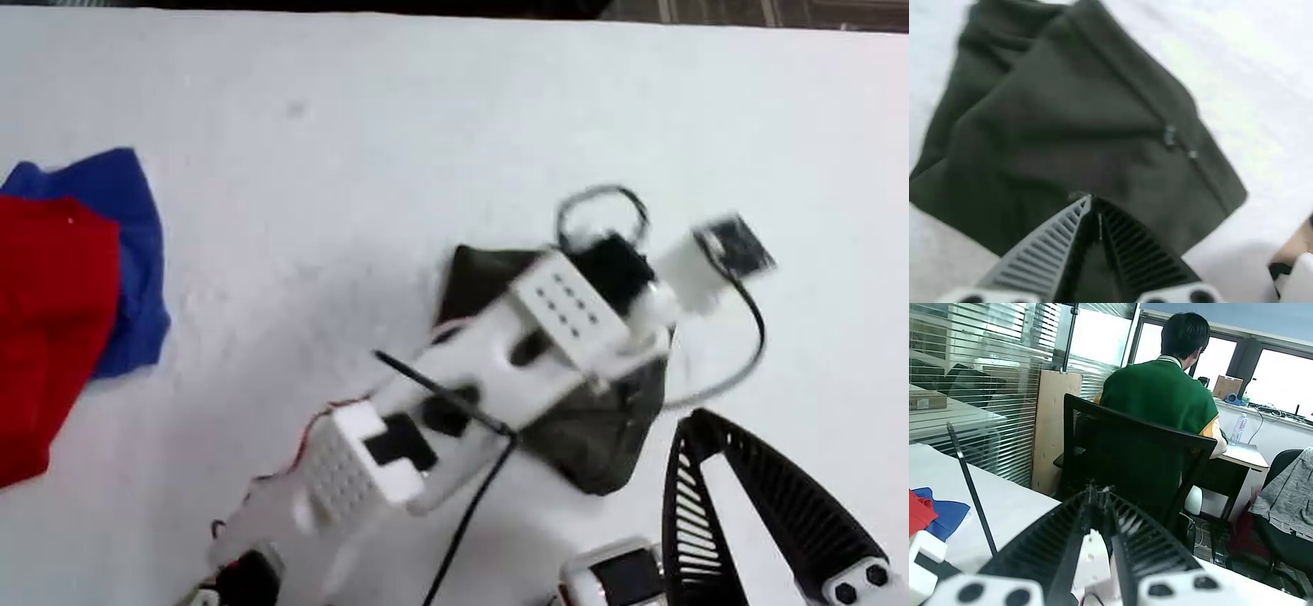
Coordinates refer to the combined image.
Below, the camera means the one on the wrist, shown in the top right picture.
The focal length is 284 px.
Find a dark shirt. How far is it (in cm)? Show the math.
Position in the image: (1066, 114)
Edges: (929, 127), (1204, 127)
Apparent span = 1204 - 929 = 275 px
Actual span ~ 17.8 cm
Distance from the camera = focal length * actual span / apparent span = 284 * 17.8 / 275 = 18.4 cm
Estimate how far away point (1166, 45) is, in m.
0.170
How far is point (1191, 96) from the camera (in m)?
0.176
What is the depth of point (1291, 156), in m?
0.186
